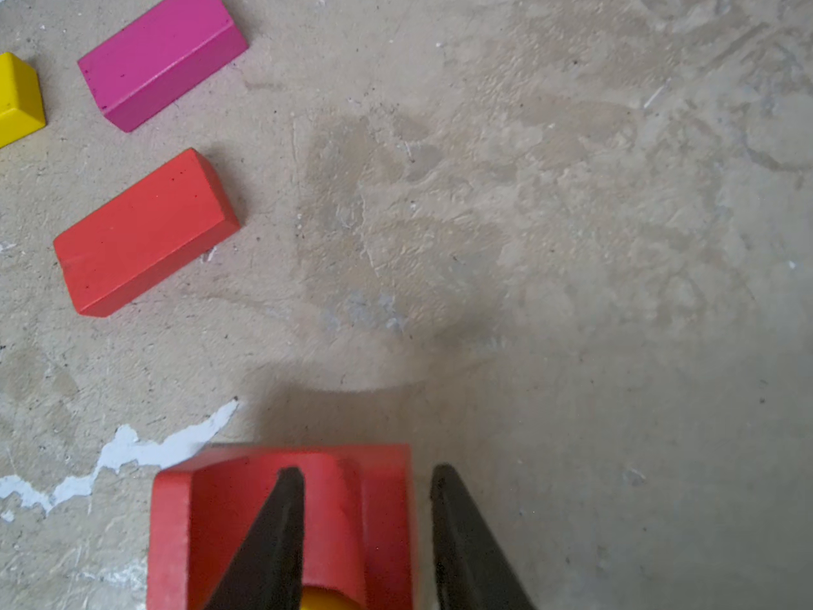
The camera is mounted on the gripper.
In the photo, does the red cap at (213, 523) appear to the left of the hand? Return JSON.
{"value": true}
